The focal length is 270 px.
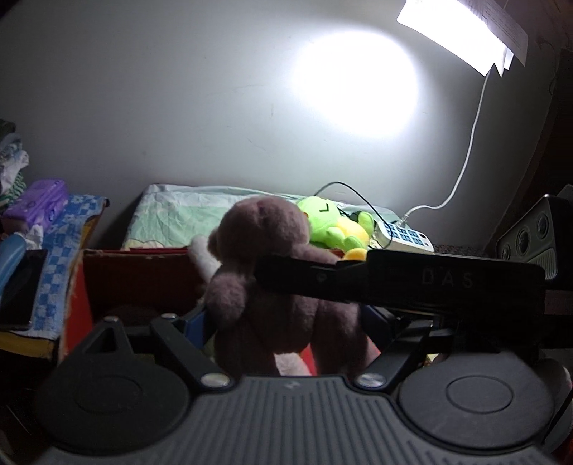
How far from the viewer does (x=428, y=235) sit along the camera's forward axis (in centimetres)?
107.2

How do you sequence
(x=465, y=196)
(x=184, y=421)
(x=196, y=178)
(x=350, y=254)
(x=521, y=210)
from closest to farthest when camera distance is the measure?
(x=184, y=421)
(x=350, y=254)
(x=196, y=178)
(x=465, y=196)
(x=521, y=210)

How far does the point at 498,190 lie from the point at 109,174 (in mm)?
1603

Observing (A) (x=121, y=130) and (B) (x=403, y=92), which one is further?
(B) (x=403, y=92)

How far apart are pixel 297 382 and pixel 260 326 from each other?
69mm

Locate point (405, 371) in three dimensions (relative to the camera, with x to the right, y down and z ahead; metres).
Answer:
(0.033, 0.039, 0.068)

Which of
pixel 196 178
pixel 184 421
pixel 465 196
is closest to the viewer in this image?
pixel 184 421

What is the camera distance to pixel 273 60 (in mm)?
523

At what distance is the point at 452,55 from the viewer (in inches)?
23.66

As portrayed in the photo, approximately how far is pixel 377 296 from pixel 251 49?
0.616m

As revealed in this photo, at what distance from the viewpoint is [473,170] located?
935mm

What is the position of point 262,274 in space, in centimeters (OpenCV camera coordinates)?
(-1.6, 1.8, 13.0)

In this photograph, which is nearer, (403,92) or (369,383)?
(369,383)

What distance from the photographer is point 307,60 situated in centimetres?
54.3

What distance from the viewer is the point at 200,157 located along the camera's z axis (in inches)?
23.97

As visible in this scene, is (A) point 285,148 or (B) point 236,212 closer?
(B) point 236,212

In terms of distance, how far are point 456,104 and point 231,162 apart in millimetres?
775

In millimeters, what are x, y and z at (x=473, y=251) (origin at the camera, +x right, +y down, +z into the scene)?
(960, 69, 1216)

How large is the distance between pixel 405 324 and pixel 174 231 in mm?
450

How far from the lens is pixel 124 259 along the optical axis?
0.208 meters

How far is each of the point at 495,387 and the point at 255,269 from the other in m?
0.114

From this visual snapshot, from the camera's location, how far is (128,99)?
0.464m

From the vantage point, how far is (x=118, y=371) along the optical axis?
54mm
